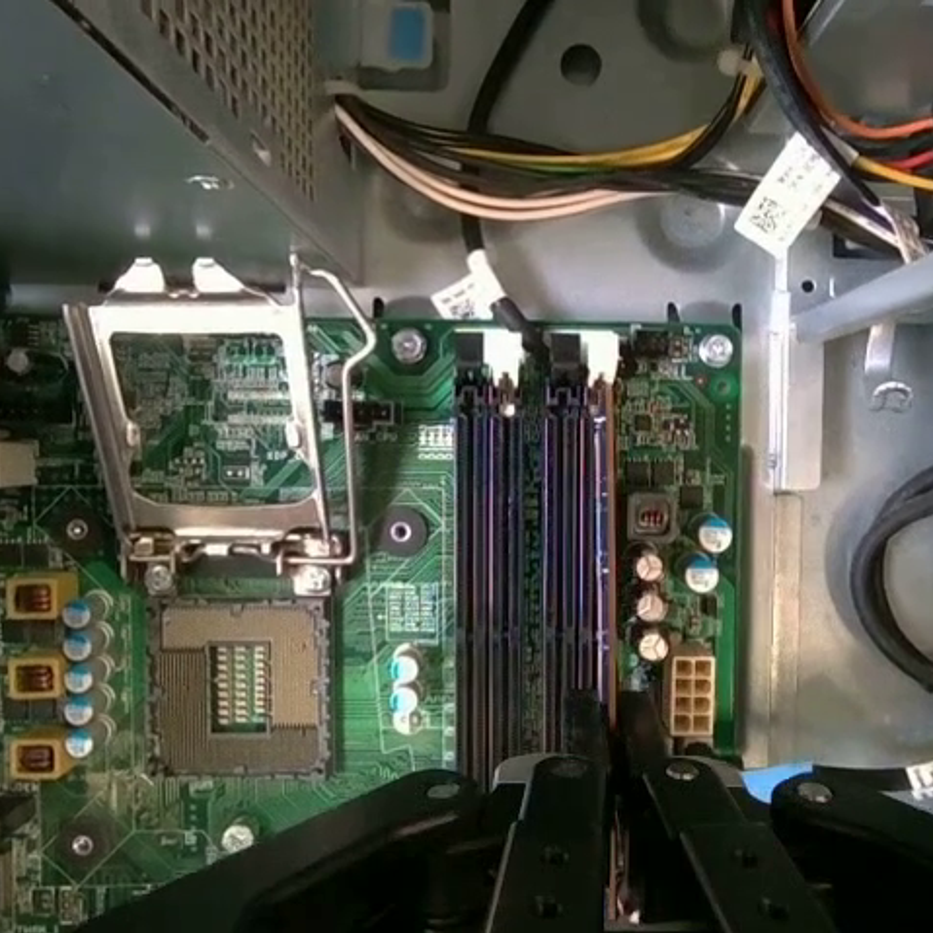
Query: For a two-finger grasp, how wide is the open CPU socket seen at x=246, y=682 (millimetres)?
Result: about 40 millimetres
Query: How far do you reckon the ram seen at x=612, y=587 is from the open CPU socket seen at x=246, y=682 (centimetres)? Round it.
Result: about 9 centimetres
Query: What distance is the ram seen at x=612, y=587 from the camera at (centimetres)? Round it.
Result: about 17 centimetres
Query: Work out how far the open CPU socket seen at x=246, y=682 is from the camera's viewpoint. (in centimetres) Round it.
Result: about 18 centimetres
